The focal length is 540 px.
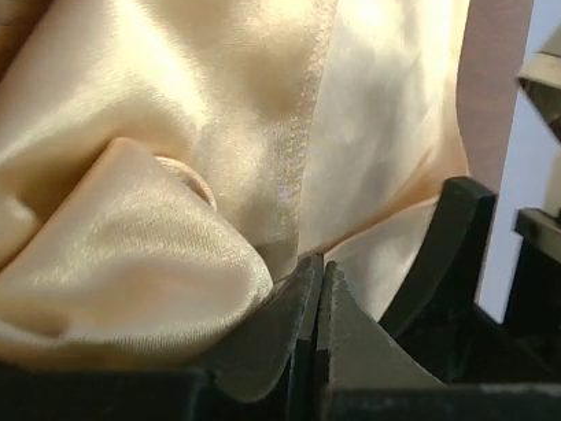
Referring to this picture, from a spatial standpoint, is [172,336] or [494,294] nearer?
[172,336]

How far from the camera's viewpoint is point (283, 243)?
15.9 cm

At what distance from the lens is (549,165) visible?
0.644 m

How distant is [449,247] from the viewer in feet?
0.581

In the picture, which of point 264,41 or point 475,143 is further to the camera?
point 475,143

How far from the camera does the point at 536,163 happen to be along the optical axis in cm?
65.1

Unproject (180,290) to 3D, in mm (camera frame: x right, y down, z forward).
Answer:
(-18, 14, 100)

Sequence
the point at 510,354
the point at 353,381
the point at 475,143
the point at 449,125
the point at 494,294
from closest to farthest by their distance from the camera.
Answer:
the point at 353,381 → the point at 510,354 → the point at 449,125 → the point at 475,143 → the point at 494,294

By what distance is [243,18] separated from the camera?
11.9cm

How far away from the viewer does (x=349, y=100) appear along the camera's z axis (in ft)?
0.574

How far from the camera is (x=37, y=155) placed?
0.086 meters

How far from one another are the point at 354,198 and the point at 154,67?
11.2 centimetres

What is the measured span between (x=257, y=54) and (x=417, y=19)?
102 millimetres

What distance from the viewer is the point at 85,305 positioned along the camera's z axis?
0.090m

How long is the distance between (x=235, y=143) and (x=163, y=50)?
0.033 m

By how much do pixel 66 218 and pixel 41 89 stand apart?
2.0cm

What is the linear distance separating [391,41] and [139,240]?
13.0 cm

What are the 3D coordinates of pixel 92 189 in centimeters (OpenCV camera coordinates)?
(-3.1, -0.3, 9.2)

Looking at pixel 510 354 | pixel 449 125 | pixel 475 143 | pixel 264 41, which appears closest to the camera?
pixel 264 41

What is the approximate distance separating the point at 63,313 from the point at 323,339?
0.041 metres

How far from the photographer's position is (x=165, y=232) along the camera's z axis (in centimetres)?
10.0

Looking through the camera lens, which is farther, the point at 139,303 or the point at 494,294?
the point at 494,294

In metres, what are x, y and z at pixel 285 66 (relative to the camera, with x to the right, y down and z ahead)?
(0.002, -0.037, 0.136)
